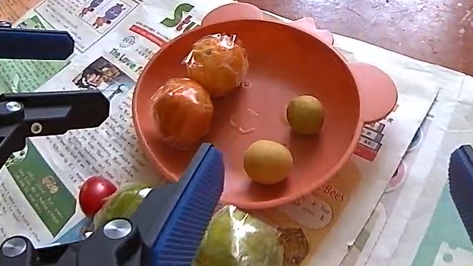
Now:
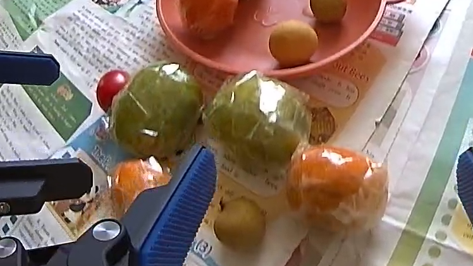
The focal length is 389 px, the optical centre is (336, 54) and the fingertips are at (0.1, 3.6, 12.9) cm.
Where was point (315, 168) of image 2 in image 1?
out of view
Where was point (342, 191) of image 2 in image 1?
out of view
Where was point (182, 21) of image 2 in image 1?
[158, 130]
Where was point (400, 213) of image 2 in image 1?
out of view
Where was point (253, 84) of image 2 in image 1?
[226, 222]
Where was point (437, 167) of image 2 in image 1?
out of view
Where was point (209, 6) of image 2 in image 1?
[183, 122]
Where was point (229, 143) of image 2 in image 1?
out of view
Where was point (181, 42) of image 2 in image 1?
[158, 152]
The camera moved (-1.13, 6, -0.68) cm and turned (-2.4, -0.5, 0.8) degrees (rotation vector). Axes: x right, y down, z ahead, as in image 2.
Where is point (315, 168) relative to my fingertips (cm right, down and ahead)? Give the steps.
In image 1: out of view, so can't triangulate
Estimated depth ~ 14.7 cm
Right of the camera = (x - centre x) * depth / focal length = (315 - 336) * 14.7 / 389 = -0.8 cm
Down from the camera = (y - centre y) * depth / focal length = (168 - 54) * 14.7 / 389 = 4.3 cm
From the fingertips = (right, down, depth) - fingertips = (-0.8, 4.3, 14.7) - (0.1, 3.6, 12.9) = (-0.9, 0.7, 1.8) cm
Is that point where the fingertips would close? no
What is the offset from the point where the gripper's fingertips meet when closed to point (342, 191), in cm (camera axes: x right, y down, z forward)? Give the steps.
In image 1: out of view, so can't triangulate
Estimated depth ~ 14.1 cm
Right of the camera ~ 0.3 cm
Down from the camera ~ 5.2 cm
From the fingertips = (right, down, depth) - fingertips = (0.3, 5.2, 14.1) - (0.1, 3.6, 12.9) = (0.2, 1.6, 1.2) cm
Is that point where the fingertips would close? no
